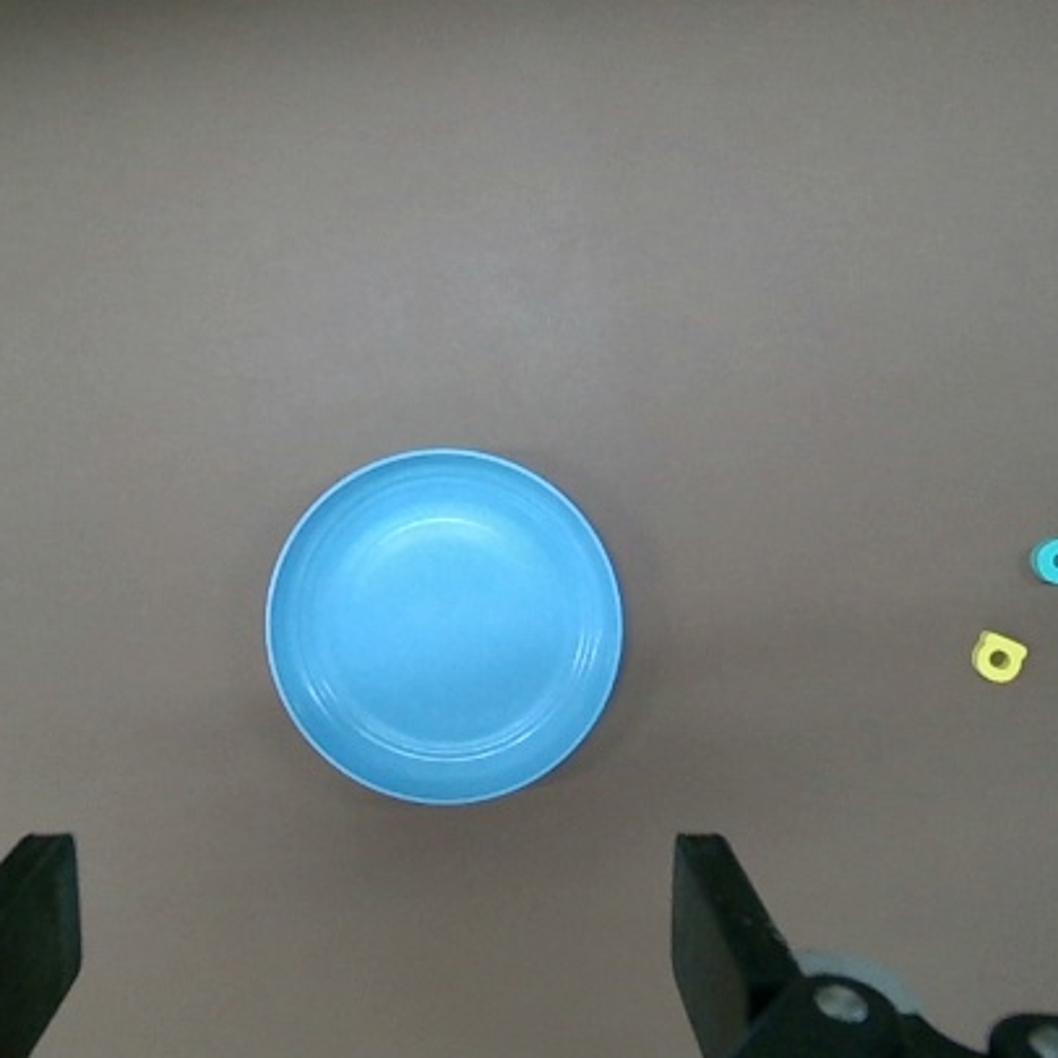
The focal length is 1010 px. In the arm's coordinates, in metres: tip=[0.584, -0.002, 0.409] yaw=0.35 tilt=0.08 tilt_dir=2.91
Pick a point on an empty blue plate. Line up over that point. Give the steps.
Empty blue plate: pixel (441, 626)
Where the gripper would land: (474, 549)
Gap right in the image ≈ -0.019 m
Gap up in the image ≈ -0.043 m
Image right, in the arm's axes = (cos(yaw), sin(yaw)) = (cos(0.35), sin(0.35)) = (0.939, 0.343)
Image up, in the arm's axes = (-sin(yaw), cos(yaw)) = (-0.343, 0.939)
Move = gap right × image right + gap up × image up = -0.019 × (0.939, 0.343) + (-0.043) × (-0.343, 0.939) = (-0.003, -0.047) m
Goal = tip + move = (0.584, -0.002) + (-0.003, -0.047) = (0.581, -0.049) m
Length of the move = √((-0.003)² + (-0.047)²) = 0.047 m
Already lined up (within 0.02 m)? 0.047 ≥ 0.02, so no
